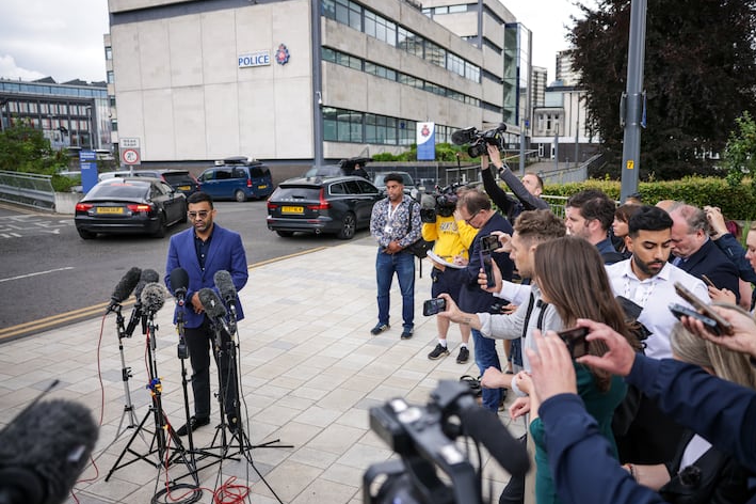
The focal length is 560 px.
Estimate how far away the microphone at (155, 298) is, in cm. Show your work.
Edges: (154, 282), (154, 314)
Actual size across the line of sight ≈ 22.3 cm
Size in the image = 314 - 282 = 32 px
Distance = focal length × actual size / size in the image = 560 × 22.3 / 32 = 390.2 cm
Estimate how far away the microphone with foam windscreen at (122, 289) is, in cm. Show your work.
Edges: (137, 267), (108, 311)
Actual size across the line of sight ≈ 38.2 cm
Size in the image = √((137 - 108)² + (311 - 267)²) = 53 px
Distance = focal length × actual size / size in the image = 560 × 38.2 / 53 = 403.6 cm
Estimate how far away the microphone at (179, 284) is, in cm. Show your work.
Edges: (179, 267), (179, 305)
Actual size across the line of sight ≈ 27.5 cm
Size in the image = 305 - 267 = 38 px
Distance = focal length × actual size / size in the image = 560 × 27.5 / 38 = 405.3 cm
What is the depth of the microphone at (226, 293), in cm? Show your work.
Edges: (219, 271), (236, 322)
Actual size across the line of sight ≈ 38.9 cm
Size in the image = √((236 - 219)² + (322 - 271)²) = 54 px
Distance = focal length × actual size / size in the image = 560 × 38.9 / 54 = 403.4 cm
